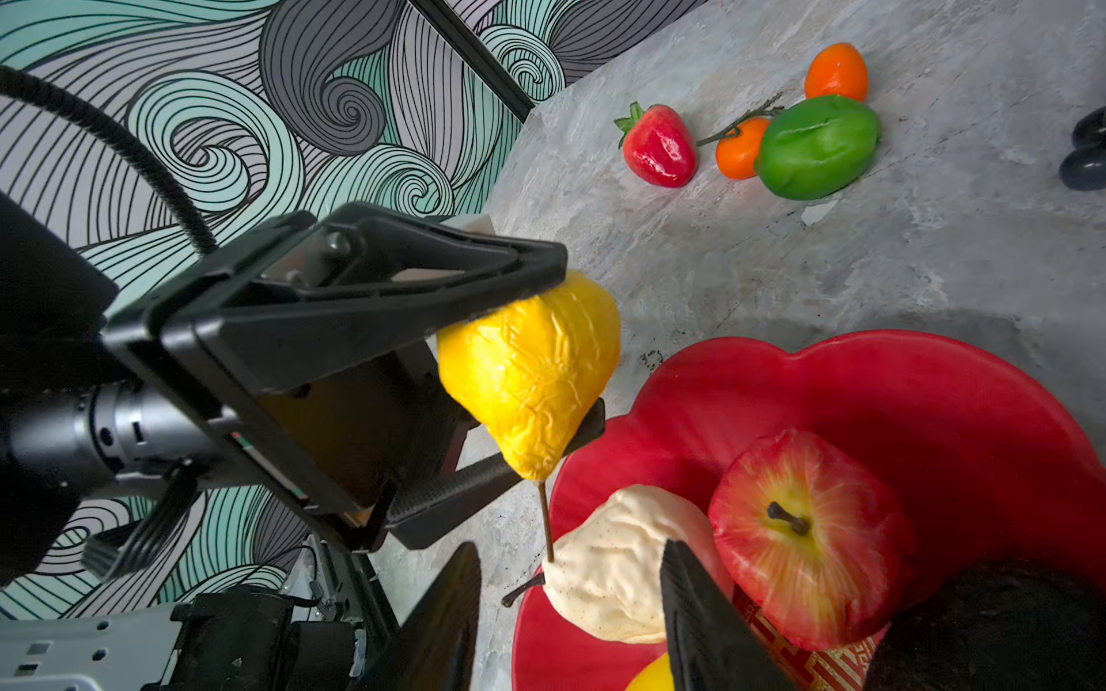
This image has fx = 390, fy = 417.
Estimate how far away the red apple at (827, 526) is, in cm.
12.8
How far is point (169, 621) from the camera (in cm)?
28.4
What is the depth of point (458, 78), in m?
0.70
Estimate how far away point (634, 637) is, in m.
0.17
